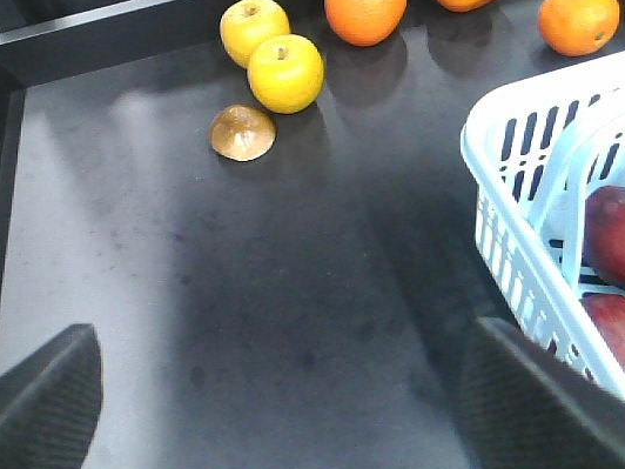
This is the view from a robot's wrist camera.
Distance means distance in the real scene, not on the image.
Distance (the spot at (223, 250), the spot at (397, 379)) ... 19.8 cm
the spot at (397, 379) range from camera ... 46.6 cm
distant one of the spot at (264, 41), the spot at (544, 436) ... the spot at (264, 41)
